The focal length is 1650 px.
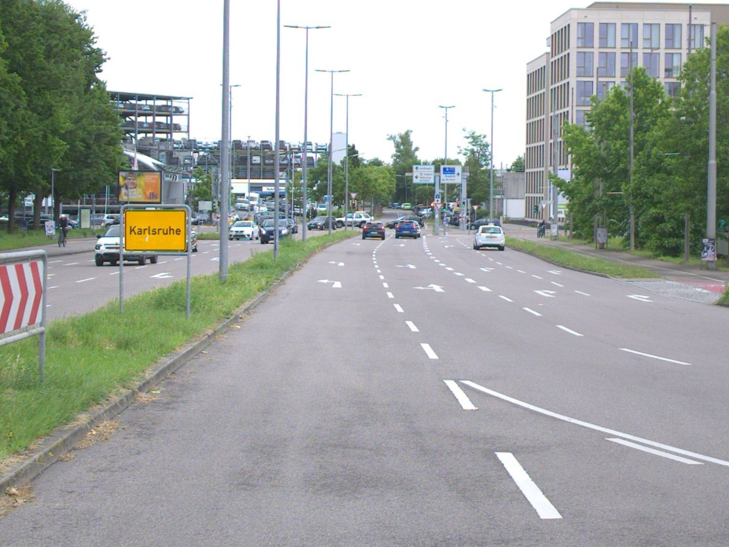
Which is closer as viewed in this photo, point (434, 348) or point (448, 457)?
point (448, 457)

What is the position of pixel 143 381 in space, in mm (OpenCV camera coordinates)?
(-2047, 989, 15296)

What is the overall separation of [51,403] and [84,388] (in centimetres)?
91

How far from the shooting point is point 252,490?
10.1 m

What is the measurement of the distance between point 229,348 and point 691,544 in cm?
1373

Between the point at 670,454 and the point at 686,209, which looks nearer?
the point at 670,454

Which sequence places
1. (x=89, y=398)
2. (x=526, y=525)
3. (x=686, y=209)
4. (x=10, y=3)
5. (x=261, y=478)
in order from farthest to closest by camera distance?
(x=10, y=3), (x=686, y=209), (x=89, y=398), (x=261, y=478), (x=526, y=525)

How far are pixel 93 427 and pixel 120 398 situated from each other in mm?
1572

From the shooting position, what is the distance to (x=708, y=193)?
67889 millimetres

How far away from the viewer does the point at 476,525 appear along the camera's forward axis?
913 centimetres

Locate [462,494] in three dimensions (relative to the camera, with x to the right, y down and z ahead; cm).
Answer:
(60, 134, 1010)

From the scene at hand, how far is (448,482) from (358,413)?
13.7 feet

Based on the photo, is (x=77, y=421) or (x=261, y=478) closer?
(x=261, y=478)

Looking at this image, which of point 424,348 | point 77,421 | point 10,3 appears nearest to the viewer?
point 77,421

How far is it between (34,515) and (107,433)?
3.27 metres

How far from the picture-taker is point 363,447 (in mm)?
12303

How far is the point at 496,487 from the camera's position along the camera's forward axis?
10455 millimetres

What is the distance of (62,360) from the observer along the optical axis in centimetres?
1604

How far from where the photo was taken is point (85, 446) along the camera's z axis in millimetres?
11477

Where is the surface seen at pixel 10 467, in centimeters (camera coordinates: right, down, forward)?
(-211, 114, 986)

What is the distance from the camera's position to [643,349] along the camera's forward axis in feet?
82.8

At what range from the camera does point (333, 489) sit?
10.2 m

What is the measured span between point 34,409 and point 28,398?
90cm
